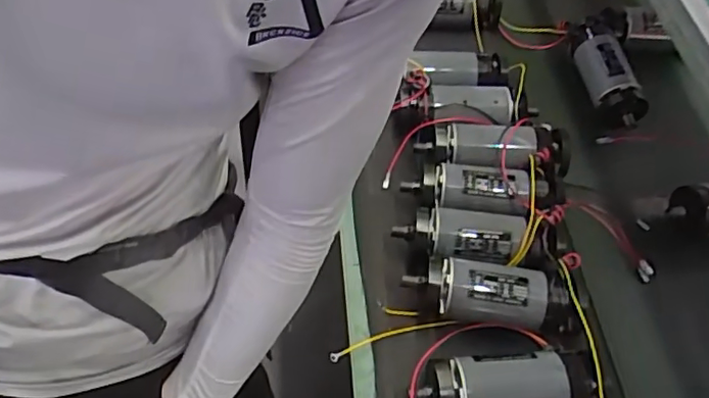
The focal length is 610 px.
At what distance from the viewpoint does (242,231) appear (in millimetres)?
480

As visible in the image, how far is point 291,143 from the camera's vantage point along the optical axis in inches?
14.85

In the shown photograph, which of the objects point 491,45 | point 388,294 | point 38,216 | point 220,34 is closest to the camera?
point 220,34

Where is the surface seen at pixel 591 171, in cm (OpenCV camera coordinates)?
(35.9, -4.1, 92.8)

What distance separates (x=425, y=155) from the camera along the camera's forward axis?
89.5 cm

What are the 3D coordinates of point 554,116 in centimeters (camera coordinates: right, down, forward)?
(30.9, -12.7, 94.6)

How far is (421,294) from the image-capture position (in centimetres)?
79.8

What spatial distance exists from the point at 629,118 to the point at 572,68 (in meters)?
0.128

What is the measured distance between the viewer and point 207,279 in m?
0.498

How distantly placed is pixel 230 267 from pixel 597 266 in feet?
1.905

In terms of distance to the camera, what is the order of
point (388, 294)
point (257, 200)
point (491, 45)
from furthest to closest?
point (491, 45) → point (388, 294) → point (257, 200)

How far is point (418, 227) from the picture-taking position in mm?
819

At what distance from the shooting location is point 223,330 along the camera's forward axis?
494 mm

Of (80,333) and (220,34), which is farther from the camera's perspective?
(80,333)

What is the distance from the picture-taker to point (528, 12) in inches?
44.53

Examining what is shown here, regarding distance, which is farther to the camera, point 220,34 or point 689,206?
point 689,206

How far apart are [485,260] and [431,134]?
21.1cm

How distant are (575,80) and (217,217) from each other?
28.62 inches

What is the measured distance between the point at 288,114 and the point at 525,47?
776mm

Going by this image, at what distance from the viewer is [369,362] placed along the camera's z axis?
2.529ft

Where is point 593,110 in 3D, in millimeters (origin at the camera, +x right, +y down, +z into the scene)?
(376, -139, 964)

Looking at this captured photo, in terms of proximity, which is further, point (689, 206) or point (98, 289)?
point (689, 206)

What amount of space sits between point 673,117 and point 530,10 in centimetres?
33.6
